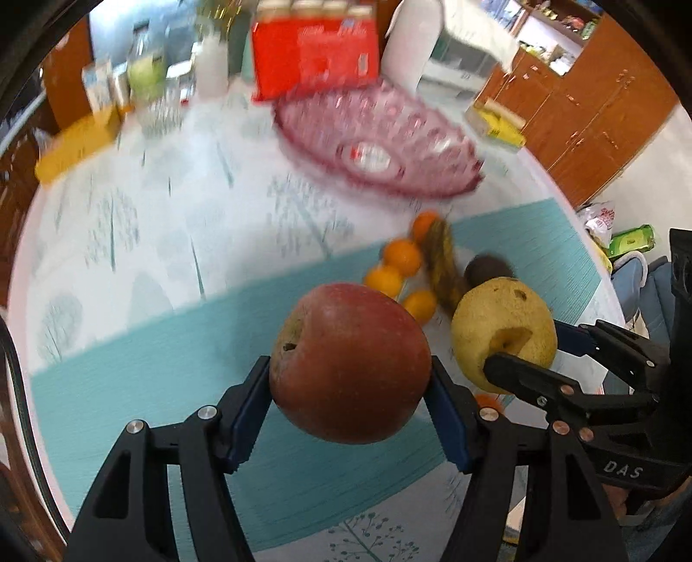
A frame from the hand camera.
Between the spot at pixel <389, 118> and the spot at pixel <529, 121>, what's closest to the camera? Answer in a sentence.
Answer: Between the spot at pixel <389, 118> and the spot at pixel <529, 121>, the one more in the foreground is the spot at pixel <389, 118>.
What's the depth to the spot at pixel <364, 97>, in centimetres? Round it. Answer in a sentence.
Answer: Seen from the camera, the spot at pixel <364, 97> lies at a depth of 34 cm.
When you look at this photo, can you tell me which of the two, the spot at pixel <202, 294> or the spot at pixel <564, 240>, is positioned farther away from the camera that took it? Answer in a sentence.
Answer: Between the spot at pixel <202, 294> and the spot at pixel <564, 240>, the more distant from the lens is the spot at pixel <564, 240>.
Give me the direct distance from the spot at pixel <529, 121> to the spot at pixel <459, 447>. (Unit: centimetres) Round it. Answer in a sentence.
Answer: The direct distance between the spot at pixel <529, 121> and the spot at pixel <459, 447> works out to 219 cm.
